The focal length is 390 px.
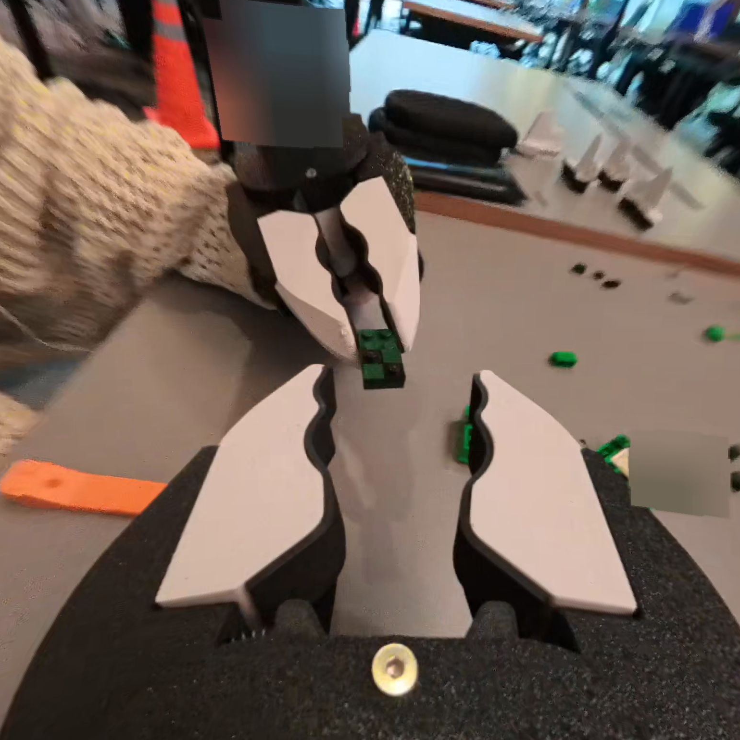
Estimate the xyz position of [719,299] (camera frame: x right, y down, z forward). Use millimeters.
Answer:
(381, -74, 399)

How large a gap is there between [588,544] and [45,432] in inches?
9.37

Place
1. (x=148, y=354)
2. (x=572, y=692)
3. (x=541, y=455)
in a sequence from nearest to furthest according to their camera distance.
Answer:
(x=572, y=692)
(x=541, y=455)
(x=148, y=354)

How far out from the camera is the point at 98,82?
8.865 feet

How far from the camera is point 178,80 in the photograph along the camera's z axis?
80.51 inches

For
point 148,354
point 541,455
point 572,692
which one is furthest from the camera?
point 148,354

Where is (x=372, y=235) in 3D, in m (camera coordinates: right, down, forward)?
(0.003, -0.061, 0.187)

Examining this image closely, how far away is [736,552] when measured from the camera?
0.635ft

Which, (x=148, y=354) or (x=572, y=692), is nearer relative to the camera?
(x=572, y=692)

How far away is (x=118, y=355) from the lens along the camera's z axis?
0.790 ft

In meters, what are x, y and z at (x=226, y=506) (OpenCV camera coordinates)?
(-0.028, 0.027, 0.076)

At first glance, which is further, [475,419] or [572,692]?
[475,419]

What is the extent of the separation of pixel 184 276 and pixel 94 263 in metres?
0.068

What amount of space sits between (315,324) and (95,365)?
145mm

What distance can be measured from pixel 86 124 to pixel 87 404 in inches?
8.47

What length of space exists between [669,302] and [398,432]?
1.135ft

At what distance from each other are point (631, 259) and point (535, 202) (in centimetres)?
12.9

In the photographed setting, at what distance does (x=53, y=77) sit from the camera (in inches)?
101.90

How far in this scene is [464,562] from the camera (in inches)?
2.72

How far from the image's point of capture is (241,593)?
0.198 ft

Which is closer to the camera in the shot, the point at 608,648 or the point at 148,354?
the point at 608,648

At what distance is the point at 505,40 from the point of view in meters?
2.240

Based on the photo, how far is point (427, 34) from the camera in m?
2.241
